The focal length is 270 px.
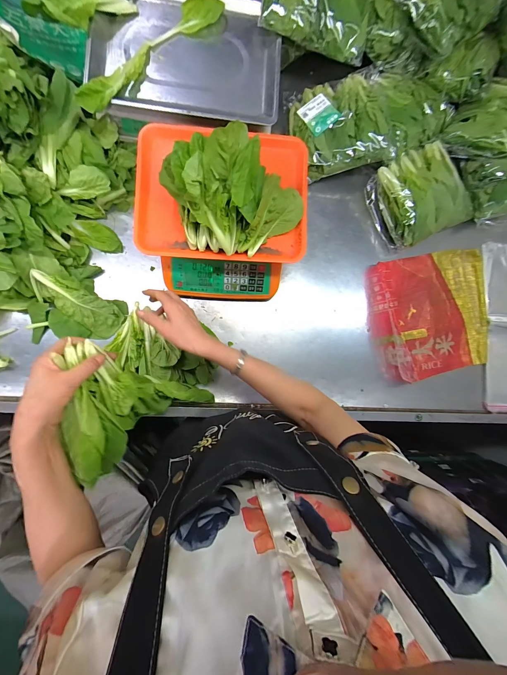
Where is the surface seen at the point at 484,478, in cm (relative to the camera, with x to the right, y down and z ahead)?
(58.0, 35.3, 68.7)

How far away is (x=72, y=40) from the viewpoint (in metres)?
0.526

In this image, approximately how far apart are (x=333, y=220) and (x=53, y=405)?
1.958 ft

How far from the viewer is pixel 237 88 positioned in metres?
0.503

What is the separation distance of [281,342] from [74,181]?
1.599 ft

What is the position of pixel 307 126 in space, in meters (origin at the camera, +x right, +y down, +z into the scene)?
(0.107, -0.421, 0.545)

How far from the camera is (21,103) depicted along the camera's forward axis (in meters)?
0.430

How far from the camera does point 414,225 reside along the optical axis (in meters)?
0.547

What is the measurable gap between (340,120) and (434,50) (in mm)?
220

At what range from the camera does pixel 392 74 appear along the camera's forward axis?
57.1cm

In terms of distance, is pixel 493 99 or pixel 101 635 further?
pixel 493 99

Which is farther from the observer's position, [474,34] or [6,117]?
[474,34]

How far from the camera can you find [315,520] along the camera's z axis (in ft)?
0.775

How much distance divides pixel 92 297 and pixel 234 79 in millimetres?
484

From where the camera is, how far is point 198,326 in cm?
43.3

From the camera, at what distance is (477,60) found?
0.540m

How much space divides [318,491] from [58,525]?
315 mm

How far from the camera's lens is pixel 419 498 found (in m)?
0.234

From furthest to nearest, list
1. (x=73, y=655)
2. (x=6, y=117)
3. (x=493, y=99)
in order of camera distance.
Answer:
(x=493, y=99) → (x=6, y=117) → (x=73, y=655)

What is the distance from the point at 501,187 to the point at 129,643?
858mm

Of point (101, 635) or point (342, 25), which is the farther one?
point (342, 25)

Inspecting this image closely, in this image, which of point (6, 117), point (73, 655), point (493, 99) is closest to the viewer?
point (73, 655)

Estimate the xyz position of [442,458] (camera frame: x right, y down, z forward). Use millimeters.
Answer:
(598, 382, 867)
